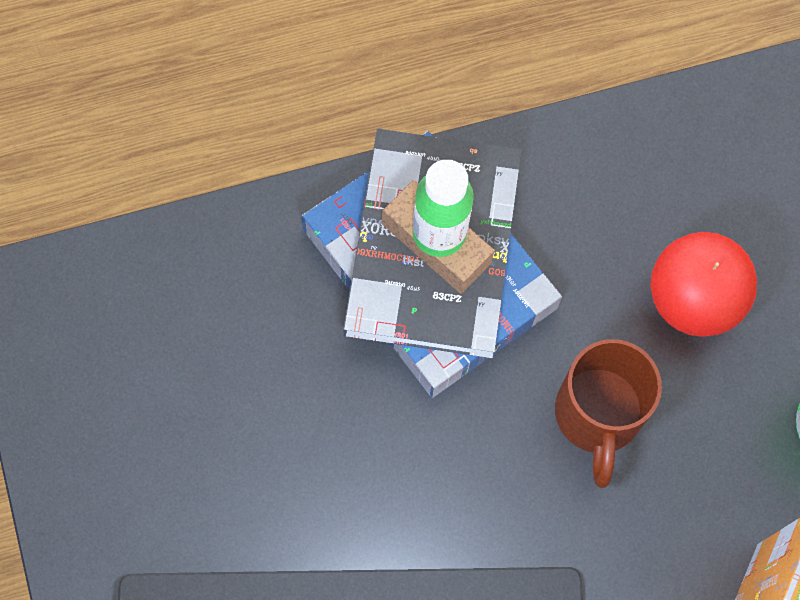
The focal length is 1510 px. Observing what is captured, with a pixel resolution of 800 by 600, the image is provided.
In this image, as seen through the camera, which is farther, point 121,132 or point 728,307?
point 121,132

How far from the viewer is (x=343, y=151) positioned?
2273 millimetres

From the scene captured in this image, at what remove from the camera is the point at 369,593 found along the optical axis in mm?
1162

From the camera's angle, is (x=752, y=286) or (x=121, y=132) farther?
(x=121, y=132)

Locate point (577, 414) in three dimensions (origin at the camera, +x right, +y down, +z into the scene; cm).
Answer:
(13.5, 8.7, 114.8)

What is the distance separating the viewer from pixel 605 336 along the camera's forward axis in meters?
1.245

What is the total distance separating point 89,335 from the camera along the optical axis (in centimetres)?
123.3

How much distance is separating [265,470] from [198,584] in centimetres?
10.4

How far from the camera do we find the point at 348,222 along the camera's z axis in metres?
1.233

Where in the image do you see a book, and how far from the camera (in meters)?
(402, 278), 1.200 meters

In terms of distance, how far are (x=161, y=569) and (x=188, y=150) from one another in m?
1.181

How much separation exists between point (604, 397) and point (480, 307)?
12.9cm

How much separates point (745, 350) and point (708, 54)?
1190 mm

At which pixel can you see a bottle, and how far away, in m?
[442,209], 1.092 m

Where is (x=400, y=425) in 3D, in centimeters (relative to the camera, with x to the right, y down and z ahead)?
(0.0, 10.1, 121.7)

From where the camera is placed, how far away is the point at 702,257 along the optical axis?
1187 mm

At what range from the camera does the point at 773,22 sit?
92.94 inches

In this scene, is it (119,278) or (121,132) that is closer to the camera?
(119,278)

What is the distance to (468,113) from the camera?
229.8cm
